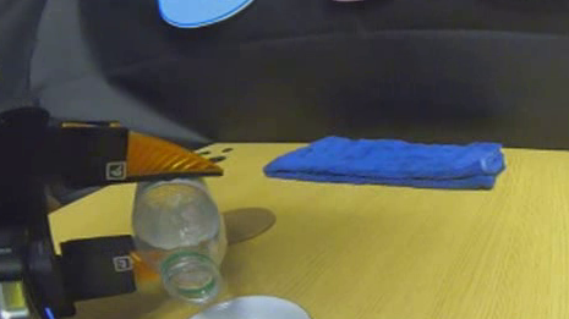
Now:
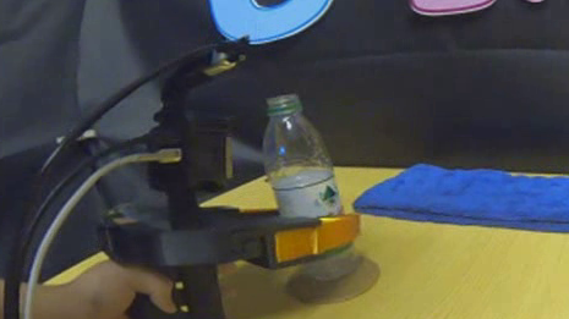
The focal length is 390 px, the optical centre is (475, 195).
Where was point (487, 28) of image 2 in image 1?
[392, 12]
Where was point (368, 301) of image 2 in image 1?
[267, 242]
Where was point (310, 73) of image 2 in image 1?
[237, 53]
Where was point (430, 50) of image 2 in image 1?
[341, 32]
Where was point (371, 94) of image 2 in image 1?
[290, 72]
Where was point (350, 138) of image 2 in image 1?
[269, 113]
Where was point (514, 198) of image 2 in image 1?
[407, 162]
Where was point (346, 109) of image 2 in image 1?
[268, 86]
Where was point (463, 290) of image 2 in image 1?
[347, 232]
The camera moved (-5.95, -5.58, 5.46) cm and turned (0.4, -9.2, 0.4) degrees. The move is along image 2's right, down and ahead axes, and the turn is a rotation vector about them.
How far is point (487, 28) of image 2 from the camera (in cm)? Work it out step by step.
Same point in image 1: (392, 12)
Lens distortion: too large to triangulate
Estimated depth ≈ 49.3 cm
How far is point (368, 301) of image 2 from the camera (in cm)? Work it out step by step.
Same point in image 1: (267, 242)
Lens distortion: too large to triangulate
Estimated depth ≈ 36.2 cm
